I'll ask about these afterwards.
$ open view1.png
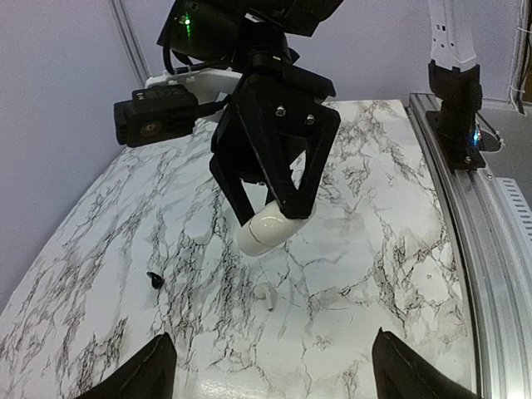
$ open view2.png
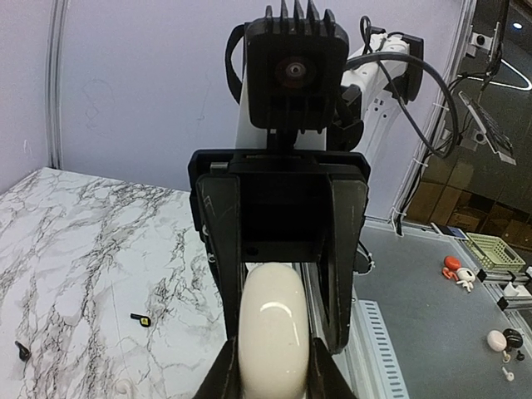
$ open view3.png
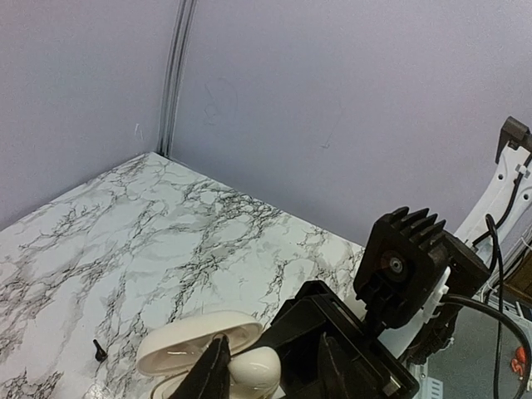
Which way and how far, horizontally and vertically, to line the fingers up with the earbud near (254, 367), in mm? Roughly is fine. left: 7 millimetres, down: 7 millimetres
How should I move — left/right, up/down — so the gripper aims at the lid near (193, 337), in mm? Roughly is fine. left: 29 millimetres, up: 7 millimetres
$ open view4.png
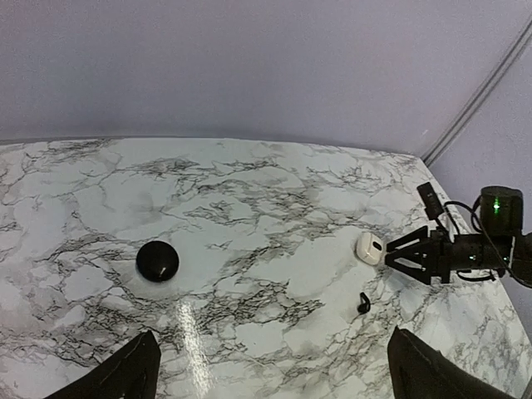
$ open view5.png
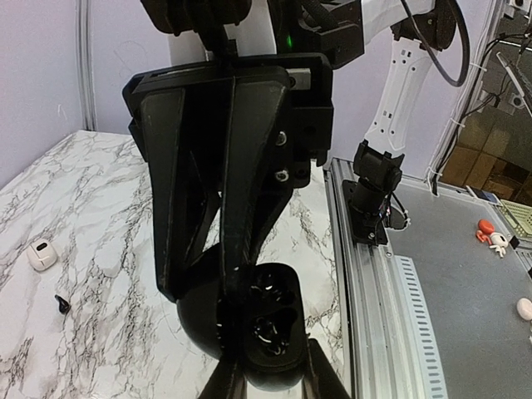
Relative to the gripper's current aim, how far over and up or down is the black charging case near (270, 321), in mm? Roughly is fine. left: 1 millimetre, up: 17 millimetres
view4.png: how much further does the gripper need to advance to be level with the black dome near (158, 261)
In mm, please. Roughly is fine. 174 millimetres
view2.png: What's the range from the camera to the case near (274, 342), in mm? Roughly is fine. 76 millimetres
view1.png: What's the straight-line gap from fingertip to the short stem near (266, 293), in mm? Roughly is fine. 200 millimetres
